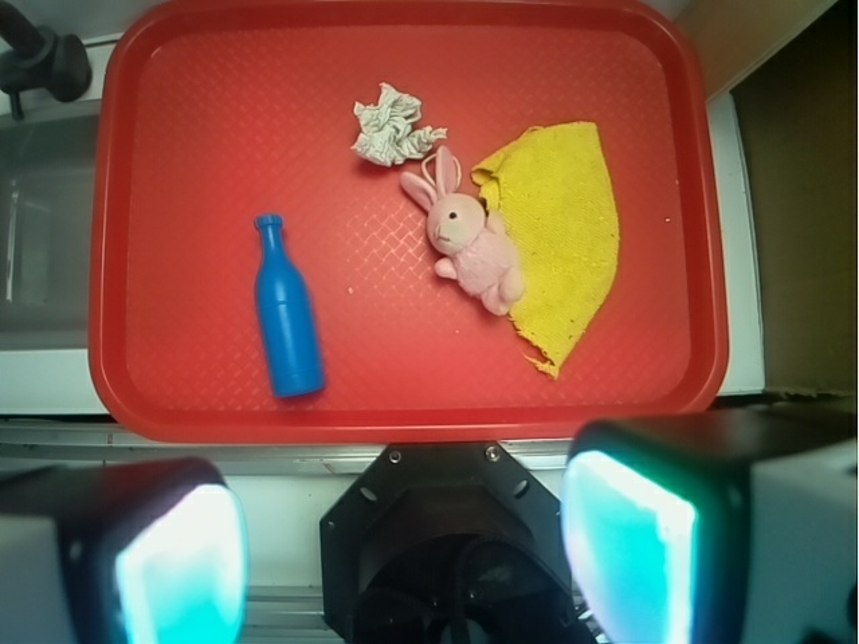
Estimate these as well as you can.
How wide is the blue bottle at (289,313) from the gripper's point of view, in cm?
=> 3.1 cm
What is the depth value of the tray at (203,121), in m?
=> 0.288 m
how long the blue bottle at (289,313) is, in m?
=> 0.109 m
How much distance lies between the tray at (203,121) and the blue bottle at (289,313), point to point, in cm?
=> 15.0 cm
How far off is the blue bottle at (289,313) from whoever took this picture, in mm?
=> 258 mm
